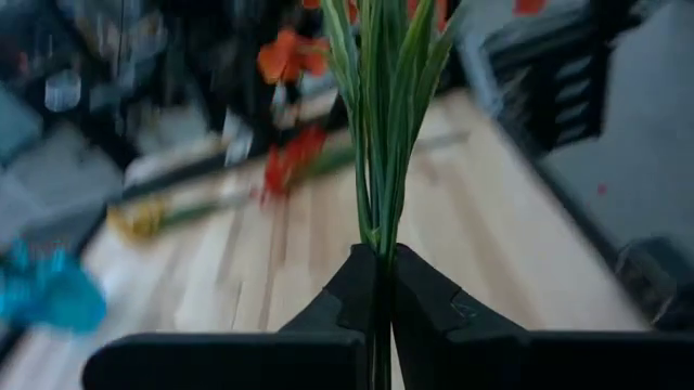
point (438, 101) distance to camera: 0.594 meters
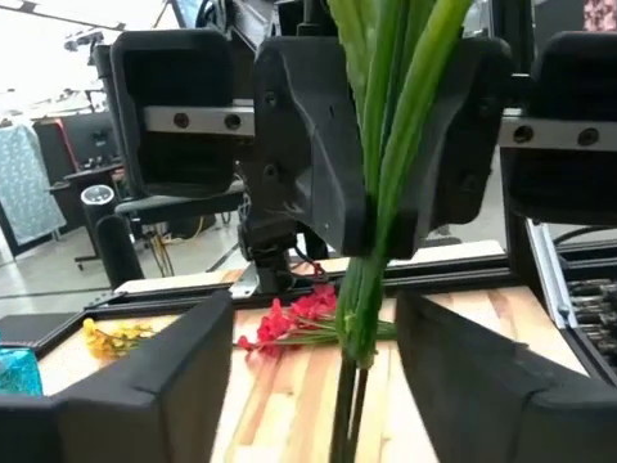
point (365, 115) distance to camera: 0.084 meters
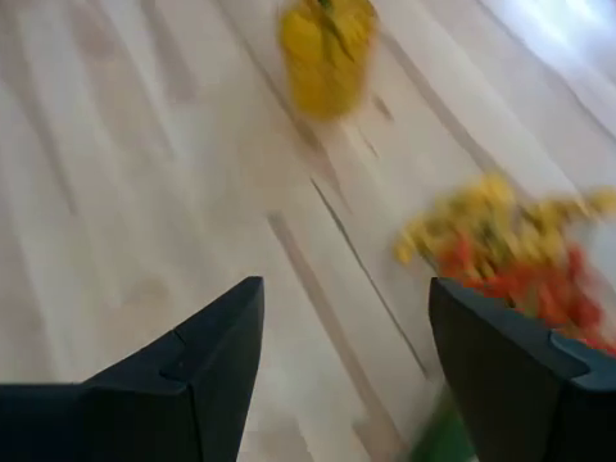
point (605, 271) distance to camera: 0.287 meters
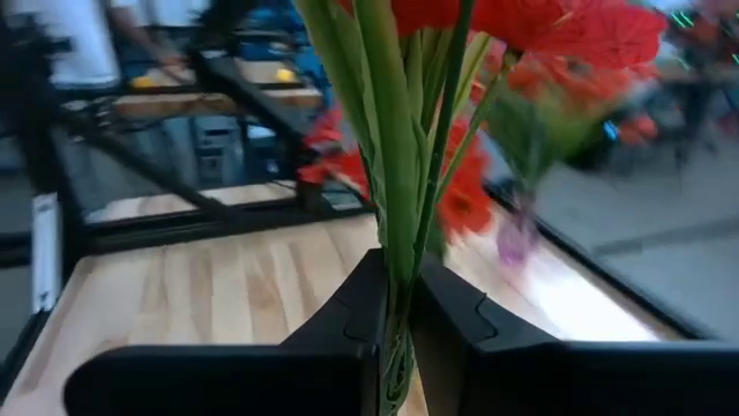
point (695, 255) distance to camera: 2.143 meters
